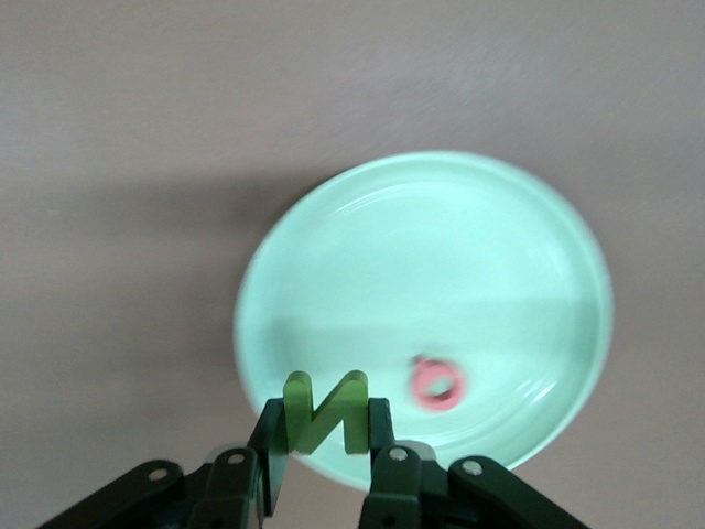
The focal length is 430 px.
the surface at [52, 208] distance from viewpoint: 23.2cm
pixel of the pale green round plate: [484, 220]
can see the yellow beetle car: no
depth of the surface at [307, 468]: 27.8cm
